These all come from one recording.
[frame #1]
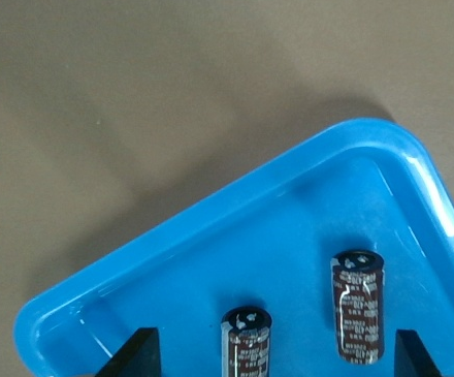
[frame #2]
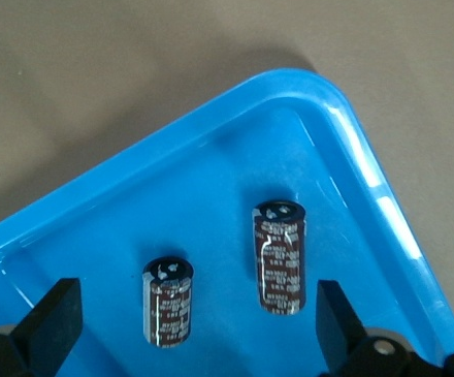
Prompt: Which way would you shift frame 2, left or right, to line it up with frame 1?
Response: right

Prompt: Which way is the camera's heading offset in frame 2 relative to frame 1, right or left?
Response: right

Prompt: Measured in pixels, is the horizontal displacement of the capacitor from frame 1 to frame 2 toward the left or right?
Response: left

